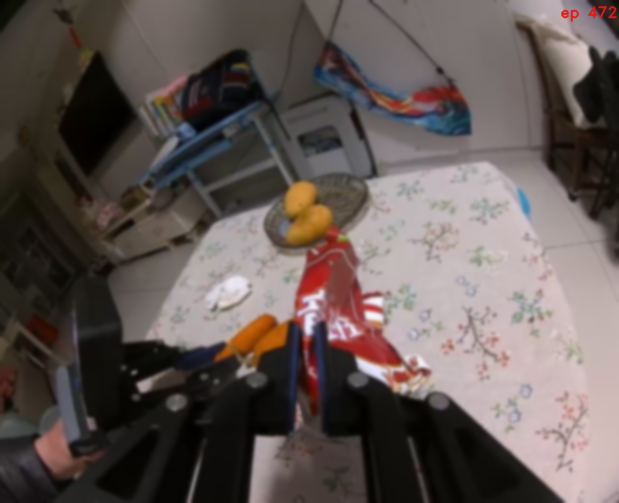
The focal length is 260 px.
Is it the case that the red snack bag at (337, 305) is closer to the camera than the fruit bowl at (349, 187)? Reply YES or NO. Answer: YES
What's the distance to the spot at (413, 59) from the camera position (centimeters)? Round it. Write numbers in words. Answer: seventy-two centimetres
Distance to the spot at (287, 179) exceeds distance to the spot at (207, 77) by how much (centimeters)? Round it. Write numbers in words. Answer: forty-six centimetres
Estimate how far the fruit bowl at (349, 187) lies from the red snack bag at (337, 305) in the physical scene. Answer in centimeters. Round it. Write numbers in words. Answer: twenty-four centimetres
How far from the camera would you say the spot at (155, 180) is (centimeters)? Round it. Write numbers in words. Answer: one hundred fifteen centimetres
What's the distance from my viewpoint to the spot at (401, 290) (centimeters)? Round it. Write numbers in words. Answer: twenty-one centimetres
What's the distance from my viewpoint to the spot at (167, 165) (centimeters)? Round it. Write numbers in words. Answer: one hundred seven centimetres
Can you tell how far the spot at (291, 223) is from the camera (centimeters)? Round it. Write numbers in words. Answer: thirty-five centimetres
